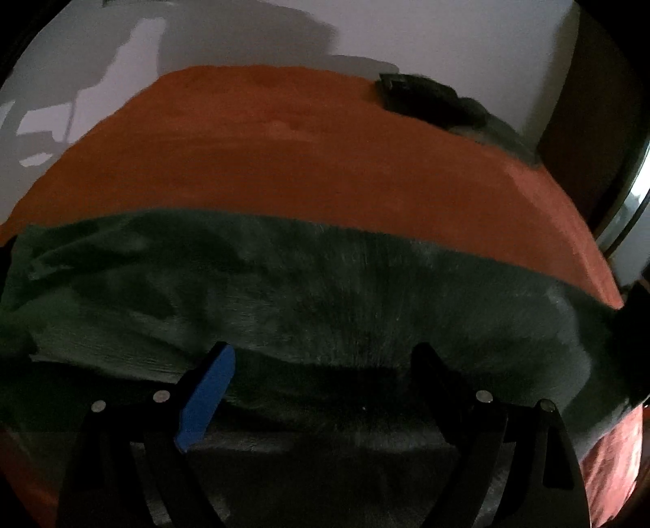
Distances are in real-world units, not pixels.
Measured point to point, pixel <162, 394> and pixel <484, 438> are 4.1 inches apart.
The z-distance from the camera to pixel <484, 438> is 1.9 inches.
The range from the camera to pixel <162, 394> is 2.5 inches.
